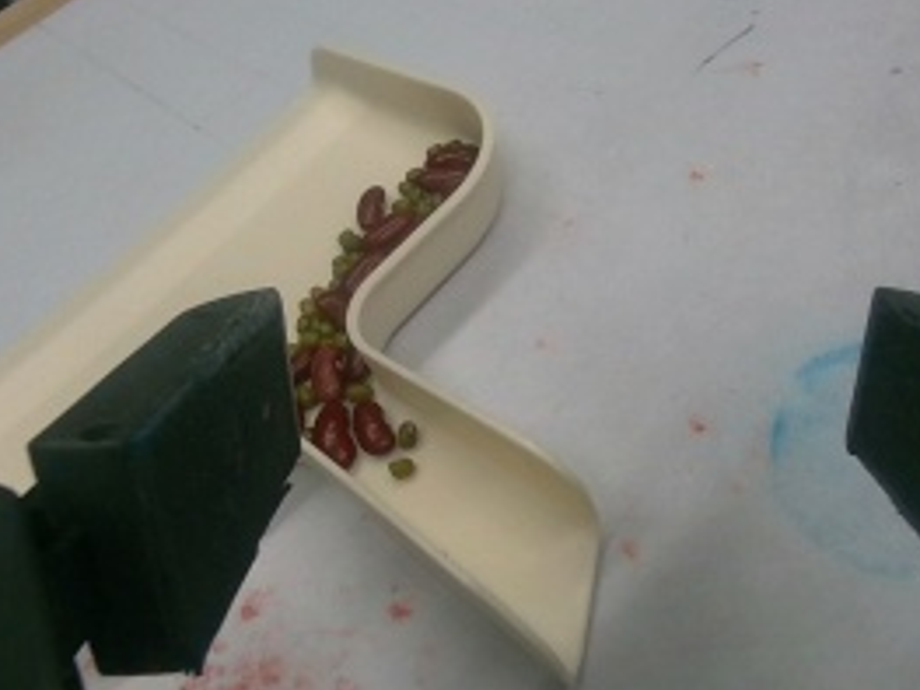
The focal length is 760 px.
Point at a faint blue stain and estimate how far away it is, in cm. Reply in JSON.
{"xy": [830, 499], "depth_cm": 13.8}
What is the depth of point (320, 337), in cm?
18.3
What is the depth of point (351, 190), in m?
0.219
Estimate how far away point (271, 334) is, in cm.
10.0
